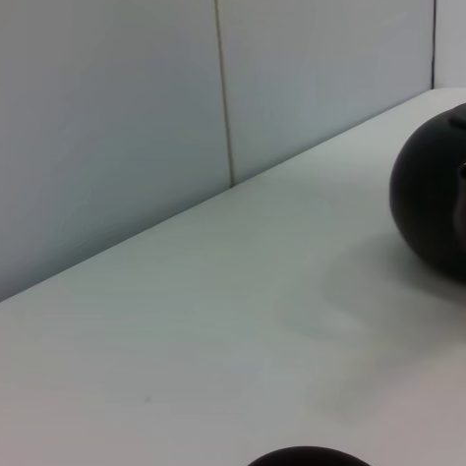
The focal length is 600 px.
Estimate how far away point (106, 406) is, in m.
0.282
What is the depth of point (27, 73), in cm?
38.7
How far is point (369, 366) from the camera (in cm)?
28.1
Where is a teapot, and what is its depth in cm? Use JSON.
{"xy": [437, 170], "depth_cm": 31.2}
